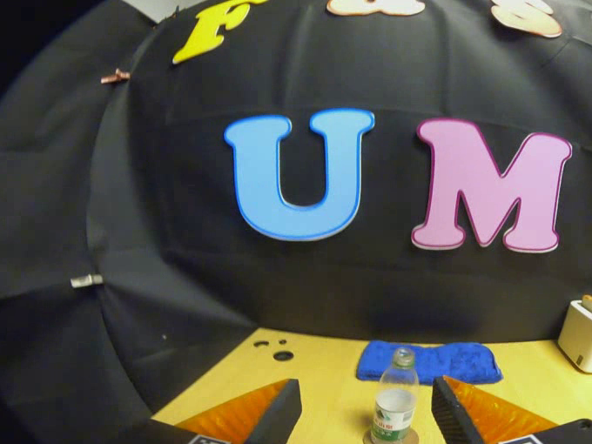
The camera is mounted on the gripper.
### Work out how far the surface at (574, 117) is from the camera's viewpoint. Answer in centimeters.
34.8

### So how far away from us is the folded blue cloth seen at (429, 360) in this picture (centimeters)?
50.4

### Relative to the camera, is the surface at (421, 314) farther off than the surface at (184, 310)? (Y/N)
N.

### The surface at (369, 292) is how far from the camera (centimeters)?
60.6

